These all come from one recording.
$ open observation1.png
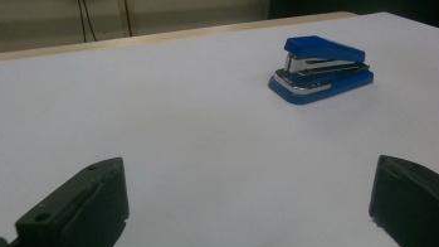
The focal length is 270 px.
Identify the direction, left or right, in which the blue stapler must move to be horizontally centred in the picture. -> Left.
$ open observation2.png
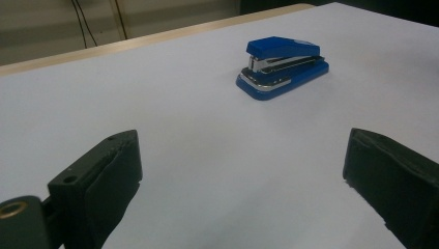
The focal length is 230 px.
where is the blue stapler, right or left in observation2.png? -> Right.
